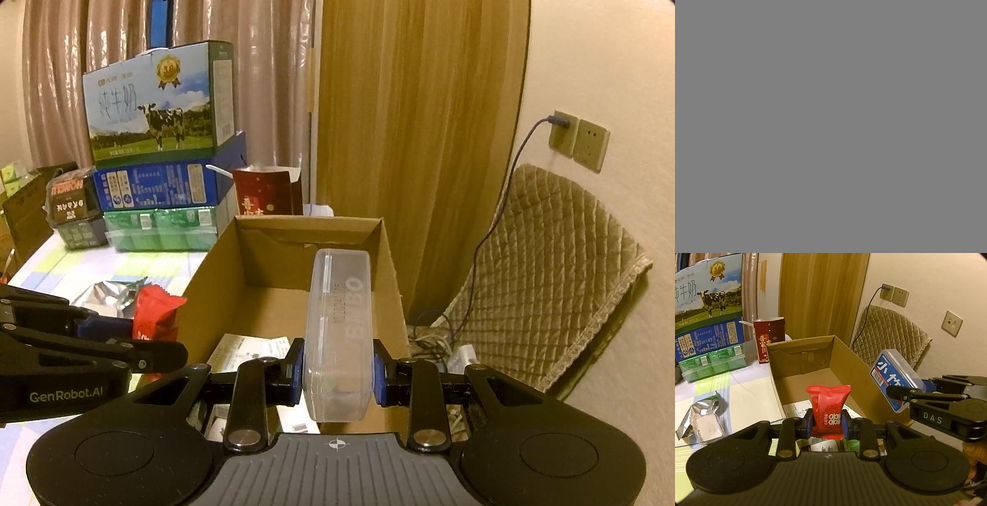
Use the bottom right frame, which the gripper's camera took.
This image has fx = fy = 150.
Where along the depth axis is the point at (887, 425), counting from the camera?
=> 90 millimetres.
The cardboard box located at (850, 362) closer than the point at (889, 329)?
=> Yes.
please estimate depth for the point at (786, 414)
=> 312 millimetres.
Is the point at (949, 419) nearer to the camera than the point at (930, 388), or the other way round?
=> The point at (949, 419).
